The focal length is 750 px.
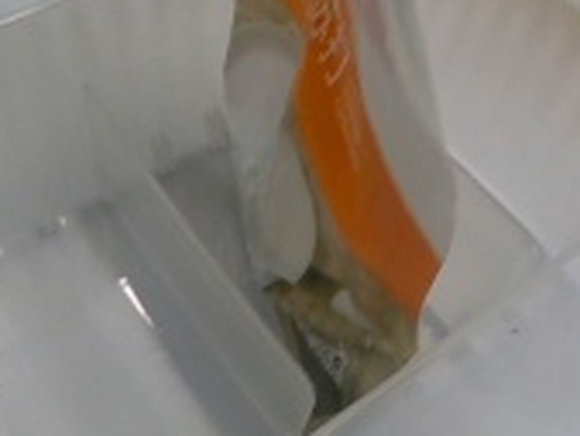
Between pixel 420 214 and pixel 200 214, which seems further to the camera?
pixel 200 214

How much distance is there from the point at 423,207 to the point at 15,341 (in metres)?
0.168

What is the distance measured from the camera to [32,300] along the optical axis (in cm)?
26.6

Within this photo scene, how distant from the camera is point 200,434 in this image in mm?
246

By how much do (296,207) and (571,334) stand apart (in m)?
0.128

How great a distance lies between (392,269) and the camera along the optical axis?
0.538ft

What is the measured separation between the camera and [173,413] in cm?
24.9

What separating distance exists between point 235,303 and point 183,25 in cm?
10.2

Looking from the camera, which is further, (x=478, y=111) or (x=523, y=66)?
(x=478, y=111)

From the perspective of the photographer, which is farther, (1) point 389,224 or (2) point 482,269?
(2) point 482,269

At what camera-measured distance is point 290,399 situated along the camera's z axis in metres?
0.223

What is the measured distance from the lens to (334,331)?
0.233m

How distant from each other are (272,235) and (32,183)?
96mm

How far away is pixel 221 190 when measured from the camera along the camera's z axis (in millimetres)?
299

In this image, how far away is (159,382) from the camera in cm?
25.4

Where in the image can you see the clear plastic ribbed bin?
(111, 310)

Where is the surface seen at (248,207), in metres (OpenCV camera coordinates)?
(-0.014, -0.003, 0.248)

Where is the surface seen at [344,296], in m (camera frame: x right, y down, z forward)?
(0.016, 0.023, 0.220)
